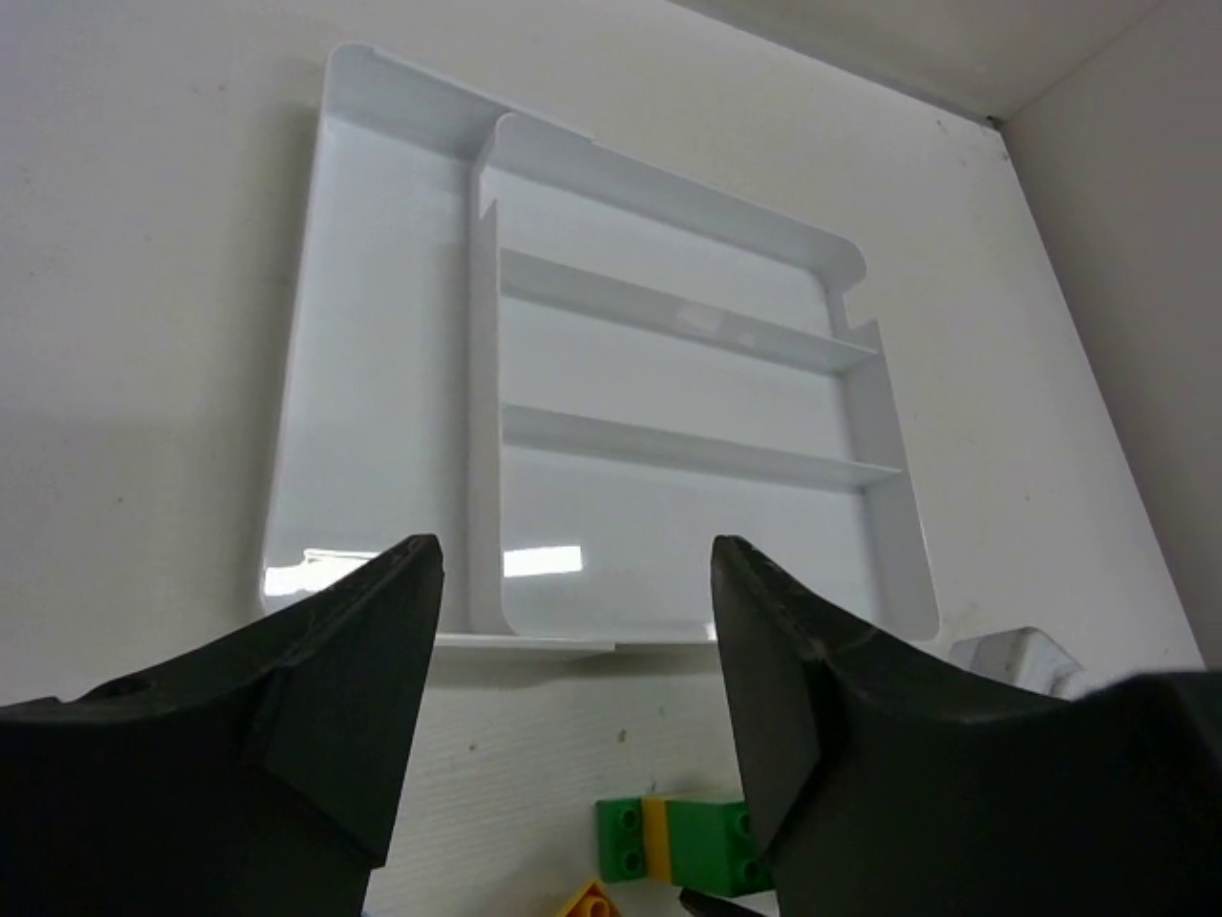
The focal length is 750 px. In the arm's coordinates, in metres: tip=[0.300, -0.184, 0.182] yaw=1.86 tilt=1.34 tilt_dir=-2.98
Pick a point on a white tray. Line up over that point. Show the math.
White tray: pixel (579, 363)
Spot straight below the gripper: (381, 674)
Offset right in the picture ≈ 0.082 m
Offset up in the picture ≈ 0.162 m
Picture right, in the arm's axes = (cos(yaw), sin(yaw)) = (cos(1.86), sin(1.86)) = (-0.285, 0.958)
Picture up, in the arm's axes = (-sin(yaw), cos(yaw)) = (-0.958, -0.285)
Move = offset right × picture right + offset up × picture up = 0.082 × (-0.285, 0.958) + 0.162 × (-0.958, -0.285) = (-0.179, 0.032) m
New position = tip + move = (0.300, -0.184) + (-0.179, 0.032) = (0.121, -0.152) m
Length of the move = √((-0.179)² + 0.032²) = 0.182 m
Already lined up (within 0.02 m)? 0.182 ≥ 0.02, so no
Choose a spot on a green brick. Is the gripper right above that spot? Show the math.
Green brick: pixel (715, 860)
Spot straight below the gripper: (381, 674)
Offset right in the picture ≈ 0.118 m
Offset up in the picture ≈ -0.066 m
Picture right, in the arm's axes = (cos(yaw), sin(yaw)) = (cos(1.86), sin(1.86)) = (-0.285, 0.958)
Picture up, in the arm's axes = (-sin(yaw), cos(yaw)) = (-0.958, -0.285)
Move = offset right × picture right + offset up × picture up = 0.118 × (-0.285, 0.958) + (-0.066) × (-0.958, -0.285) = (0.030, 0.132) m
New position = tip + move = (0.300, -0.184) + (0.030, 0.132) = (0.330, -0.052) m
Length of the move = √(0.030² + 0.132²) = 0.135 m
Lined up (within 0.02 m)? 0.135 ≥ 0.02, so no
